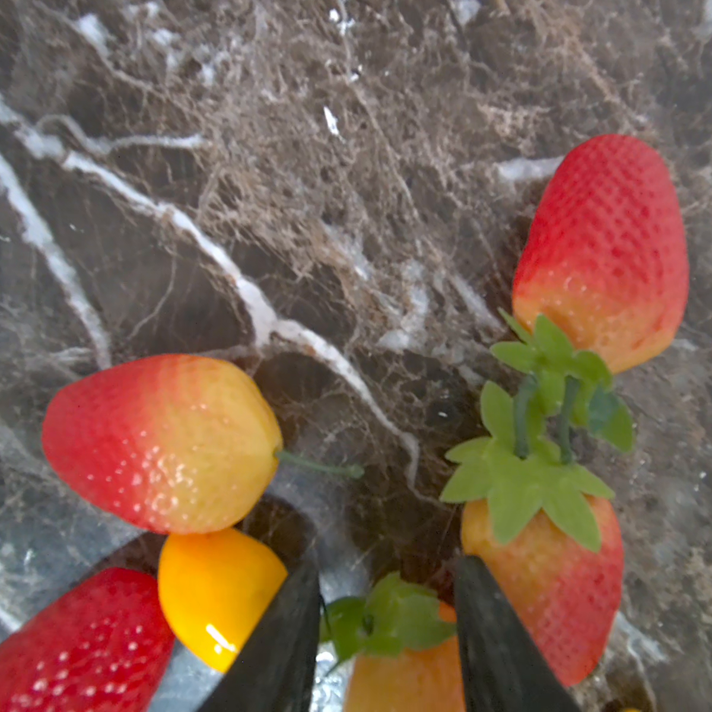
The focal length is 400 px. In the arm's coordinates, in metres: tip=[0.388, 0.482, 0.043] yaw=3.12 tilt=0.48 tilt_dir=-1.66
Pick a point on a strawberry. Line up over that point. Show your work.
Strawberry: pixel (405, 672)
Spot straight below the gripper: (381, 536)
Offset right in the picture ≈ 0.004 m
Offset up in the picture ≈ -0.019 m
Picture right, in the arm's axes = (cos(yaw), sin(yaw)) = (cos(3.12), sin(3.12)) = (-1.000, 0.022)
Picture up, in the arm's axes = (-sin(yaw), cos(yaw)) = (-0.022, -1.000)
Move = offset right × picture right + offset up × picture up = 0.004 × (-1.000, 0.022) + (-0.019) × (-0.022, -1.000) = (-0.004, 0.019) m
Goal = tip + move = (0.388, 0.482) + (-0.004, 0.019) = (0.384, 0.501) m
Distance to move = √((-0.004)² + 0.019²) = 0.019 m
Already lined up (within 0.02 m)? 0.019 < 0.02, so yes
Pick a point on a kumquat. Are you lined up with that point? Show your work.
Kumquat: pixel (214, 592)
Spot straight below the gripper: (381, 536)
Offset right in the picture ≈ -0.041 m
Offset up in the picture ≈ -0.004 m
Picture right, in the arm's axes = (cos(yaw), sin(yaw)) = (cos(3.12), sin(3.12)) = (-1.000, 0.022)
Picture up, in the arm's axes = (-sin(yaw), cos(yaw)) = (-0.022, -1.000)
Move = offset right × picture right + offset up × picture up = -0.041 × (-1.000, 0.022) + (-0.004) × (-0.022, -1.000) = (0.041, 0.003) m
Goal = tip + move = (0.388, 0.482) + (0.041, 0.003) = (0.429, 0.485) m
Distance to move = √(0.041² + 0.003²) = 0.041 m
Lined up (within 0.02 m)? 0.041 ≥ 0.02, so no
